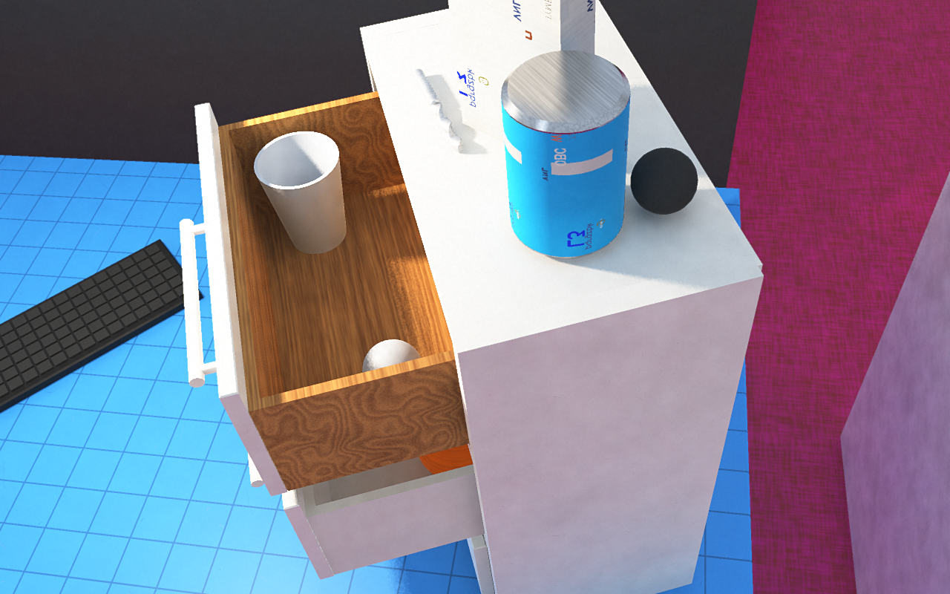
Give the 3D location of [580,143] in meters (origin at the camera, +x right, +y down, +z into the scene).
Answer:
(0.058, -0.085, 0.515)

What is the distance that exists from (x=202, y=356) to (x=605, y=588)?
1.469ft

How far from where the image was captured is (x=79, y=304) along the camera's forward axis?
1.22 meters

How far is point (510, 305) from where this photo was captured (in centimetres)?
57.1

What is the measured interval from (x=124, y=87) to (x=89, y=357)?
24.97 inches

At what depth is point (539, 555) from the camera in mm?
789

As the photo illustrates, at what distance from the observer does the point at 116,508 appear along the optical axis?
103.5 cm

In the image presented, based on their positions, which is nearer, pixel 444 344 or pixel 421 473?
pixel 444 344

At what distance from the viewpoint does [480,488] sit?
2.227 ft

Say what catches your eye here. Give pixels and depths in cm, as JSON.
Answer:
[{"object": "cup", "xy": [309, 203], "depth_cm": 76.0}, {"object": "can", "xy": [566, 151], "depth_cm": 51.9}]

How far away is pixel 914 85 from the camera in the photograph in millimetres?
2325

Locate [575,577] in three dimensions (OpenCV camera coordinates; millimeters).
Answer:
(91, 254, 843)

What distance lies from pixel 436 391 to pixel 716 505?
47.7cm

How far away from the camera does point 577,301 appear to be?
568mm

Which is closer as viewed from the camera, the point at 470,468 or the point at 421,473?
the point at 470,468

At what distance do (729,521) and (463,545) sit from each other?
27.8 cm

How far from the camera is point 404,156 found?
66.8cm

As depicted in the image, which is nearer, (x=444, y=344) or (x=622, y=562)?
(x=444, y=344)
